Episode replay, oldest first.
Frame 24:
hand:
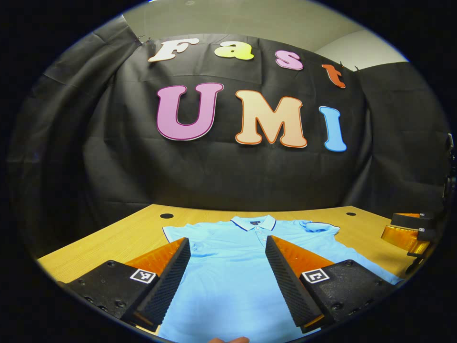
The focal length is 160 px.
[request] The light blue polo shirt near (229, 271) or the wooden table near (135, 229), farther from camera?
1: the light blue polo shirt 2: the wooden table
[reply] 2
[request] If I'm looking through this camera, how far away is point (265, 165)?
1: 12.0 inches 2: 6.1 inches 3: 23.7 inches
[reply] 3
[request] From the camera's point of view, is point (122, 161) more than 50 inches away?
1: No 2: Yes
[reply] 1
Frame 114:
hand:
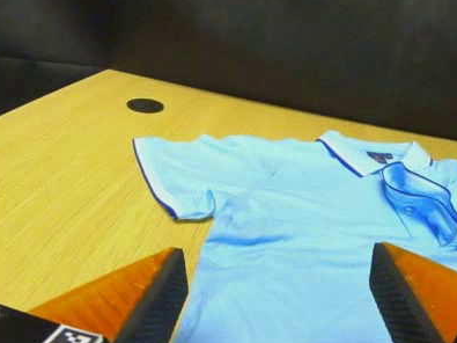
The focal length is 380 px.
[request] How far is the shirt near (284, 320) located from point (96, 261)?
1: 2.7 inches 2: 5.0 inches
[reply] 2
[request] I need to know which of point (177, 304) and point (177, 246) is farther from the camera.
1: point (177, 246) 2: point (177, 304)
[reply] 1
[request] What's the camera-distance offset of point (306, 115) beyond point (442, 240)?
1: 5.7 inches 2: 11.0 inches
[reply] 2
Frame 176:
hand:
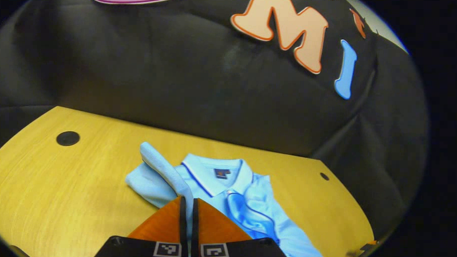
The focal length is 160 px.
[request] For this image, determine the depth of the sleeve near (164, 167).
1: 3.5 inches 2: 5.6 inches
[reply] 2
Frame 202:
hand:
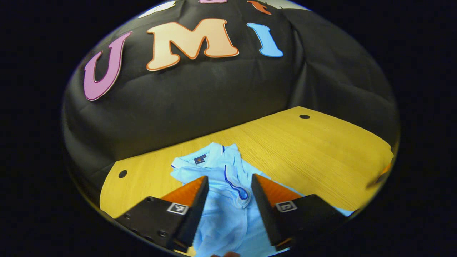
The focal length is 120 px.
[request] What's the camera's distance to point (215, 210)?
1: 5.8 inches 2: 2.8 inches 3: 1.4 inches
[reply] 1
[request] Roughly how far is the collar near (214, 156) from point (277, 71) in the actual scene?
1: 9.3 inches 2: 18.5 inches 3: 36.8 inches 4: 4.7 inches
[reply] 2
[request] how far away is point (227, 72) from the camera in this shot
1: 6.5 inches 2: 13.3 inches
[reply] 2
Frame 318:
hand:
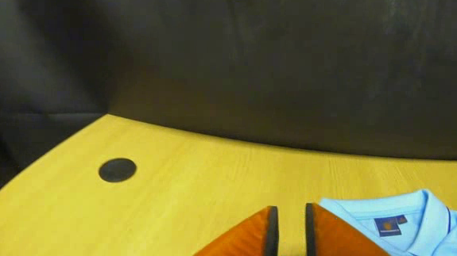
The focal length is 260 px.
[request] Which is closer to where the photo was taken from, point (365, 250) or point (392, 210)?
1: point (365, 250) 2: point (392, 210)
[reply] 1
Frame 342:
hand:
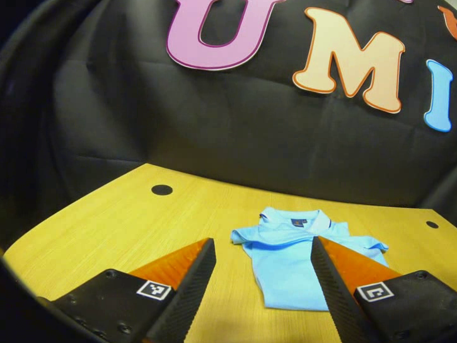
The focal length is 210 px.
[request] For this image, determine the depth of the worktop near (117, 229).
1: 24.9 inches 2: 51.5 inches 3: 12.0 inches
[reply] 3
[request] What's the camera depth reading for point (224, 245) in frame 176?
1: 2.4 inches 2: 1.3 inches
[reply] 1
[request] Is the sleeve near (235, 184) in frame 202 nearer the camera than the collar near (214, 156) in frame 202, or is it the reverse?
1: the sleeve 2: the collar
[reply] 1
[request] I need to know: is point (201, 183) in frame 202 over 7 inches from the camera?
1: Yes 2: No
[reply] 2
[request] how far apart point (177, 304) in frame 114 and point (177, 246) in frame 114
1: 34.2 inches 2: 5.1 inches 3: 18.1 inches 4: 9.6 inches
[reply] 2
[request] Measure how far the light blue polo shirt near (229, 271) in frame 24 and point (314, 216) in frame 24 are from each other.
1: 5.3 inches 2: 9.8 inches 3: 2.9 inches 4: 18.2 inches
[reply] 4
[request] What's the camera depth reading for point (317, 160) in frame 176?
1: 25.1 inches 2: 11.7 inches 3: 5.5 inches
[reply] 1
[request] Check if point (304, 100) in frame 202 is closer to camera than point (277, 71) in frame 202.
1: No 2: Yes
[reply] 1
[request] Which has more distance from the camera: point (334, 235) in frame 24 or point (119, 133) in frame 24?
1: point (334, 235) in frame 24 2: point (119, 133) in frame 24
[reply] 2
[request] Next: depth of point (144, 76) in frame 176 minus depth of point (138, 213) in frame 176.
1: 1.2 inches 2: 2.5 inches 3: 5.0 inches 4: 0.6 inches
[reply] 3
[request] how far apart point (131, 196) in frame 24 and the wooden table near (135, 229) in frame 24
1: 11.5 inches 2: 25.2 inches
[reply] 1
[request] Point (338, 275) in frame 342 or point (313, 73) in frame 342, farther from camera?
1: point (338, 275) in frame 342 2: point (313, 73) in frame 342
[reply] 2
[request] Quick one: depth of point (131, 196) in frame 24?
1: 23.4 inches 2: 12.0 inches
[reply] 1
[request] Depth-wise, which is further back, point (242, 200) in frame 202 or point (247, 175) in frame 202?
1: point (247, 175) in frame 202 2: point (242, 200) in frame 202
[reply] 1
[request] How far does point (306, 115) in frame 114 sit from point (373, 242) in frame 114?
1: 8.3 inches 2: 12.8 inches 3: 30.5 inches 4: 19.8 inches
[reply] 2
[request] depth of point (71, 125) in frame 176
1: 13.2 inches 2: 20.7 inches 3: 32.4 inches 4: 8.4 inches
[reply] 4
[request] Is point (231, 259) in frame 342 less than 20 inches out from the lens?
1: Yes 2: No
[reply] 1
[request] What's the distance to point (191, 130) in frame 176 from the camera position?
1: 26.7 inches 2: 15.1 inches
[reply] 2
